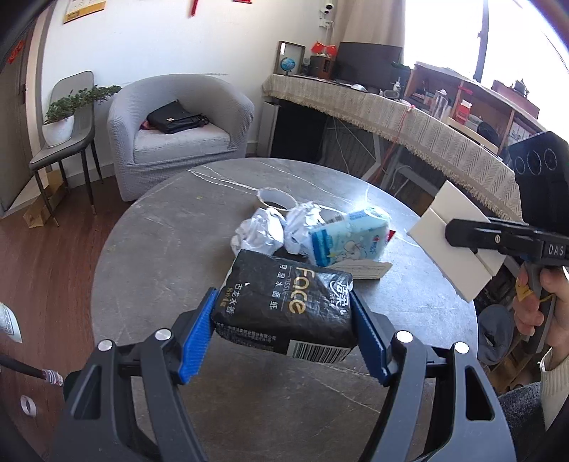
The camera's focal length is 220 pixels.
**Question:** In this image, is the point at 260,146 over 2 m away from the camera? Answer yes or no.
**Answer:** No

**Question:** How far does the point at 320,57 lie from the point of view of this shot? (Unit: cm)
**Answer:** The camera is 123.9 cm from the point at 320,57.

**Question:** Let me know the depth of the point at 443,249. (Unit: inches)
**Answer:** 4.6 in or so.

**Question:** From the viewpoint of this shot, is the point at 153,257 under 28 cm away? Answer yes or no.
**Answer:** Yes

